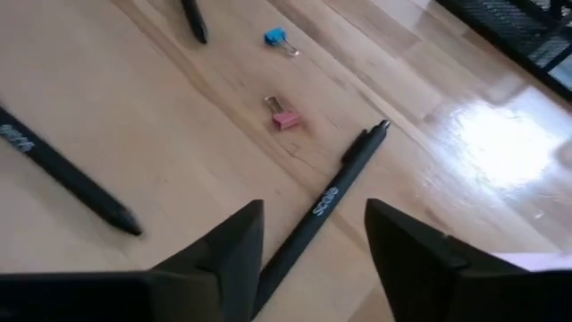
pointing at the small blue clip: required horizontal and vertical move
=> 2.3 centimeters left, 6.7 centimeters up
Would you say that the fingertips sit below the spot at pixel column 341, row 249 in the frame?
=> no
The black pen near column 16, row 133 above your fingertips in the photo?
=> yes
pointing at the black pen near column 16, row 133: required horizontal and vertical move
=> 13.8 centimeters left, 2.1 centimeters up
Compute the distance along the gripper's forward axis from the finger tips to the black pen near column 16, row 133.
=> 3.3 centimeters
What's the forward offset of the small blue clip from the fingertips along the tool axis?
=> 12.6 centimeters
